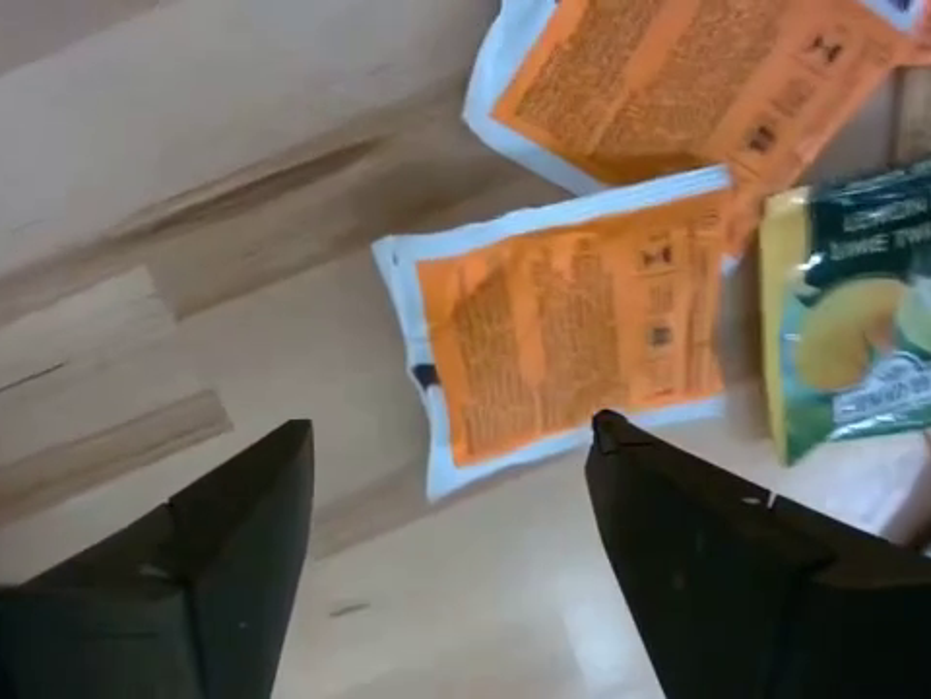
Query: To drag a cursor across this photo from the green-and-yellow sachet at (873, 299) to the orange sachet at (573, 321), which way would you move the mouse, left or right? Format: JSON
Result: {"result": "left"}
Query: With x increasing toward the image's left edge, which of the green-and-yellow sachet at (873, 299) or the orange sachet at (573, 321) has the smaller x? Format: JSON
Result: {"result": "the green-and-yellow sachet"}
